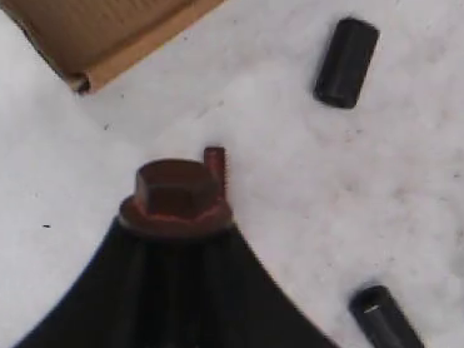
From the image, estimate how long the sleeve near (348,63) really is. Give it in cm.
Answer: 3.6 cm
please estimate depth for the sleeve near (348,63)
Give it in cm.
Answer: 25.0 cm
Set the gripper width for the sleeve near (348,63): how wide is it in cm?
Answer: 1.7 cm
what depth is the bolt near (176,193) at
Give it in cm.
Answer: 10.1 cm
